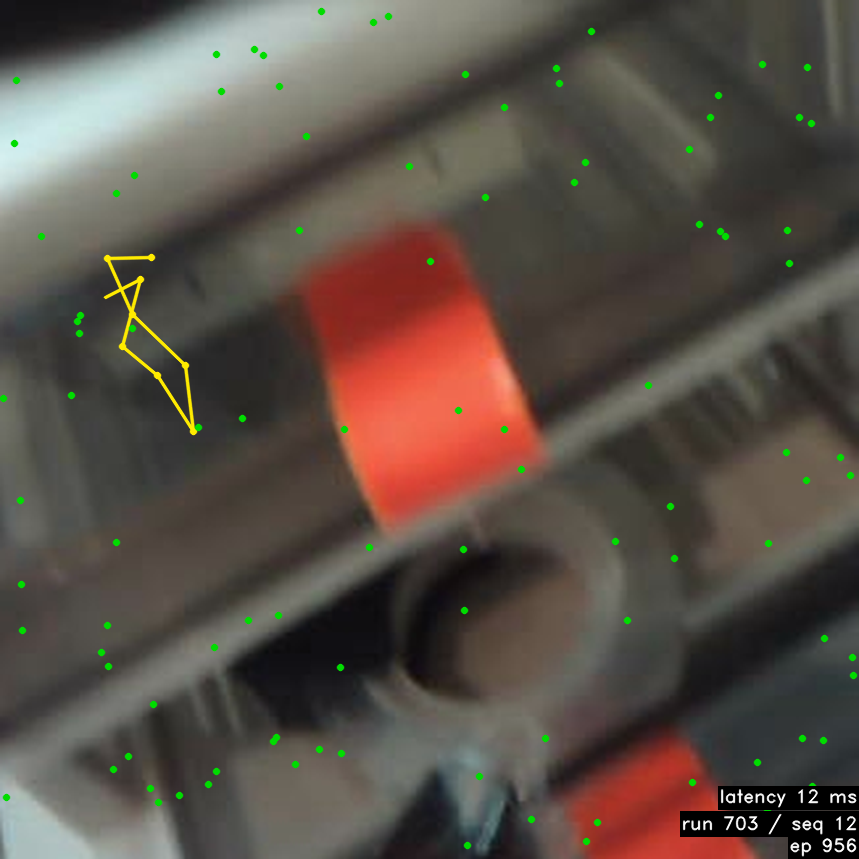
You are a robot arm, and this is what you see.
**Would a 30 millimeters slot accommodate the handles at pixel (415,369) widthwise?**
yes

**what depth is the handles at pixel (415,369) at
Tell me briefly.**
The handles at pixel (415,369) appears at a camera distance of 108 millimeters.

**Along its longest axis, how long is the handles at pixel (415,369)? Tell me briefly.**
The object referred to as the handles at pixel (415,369) is roughly 25 millimeters long.

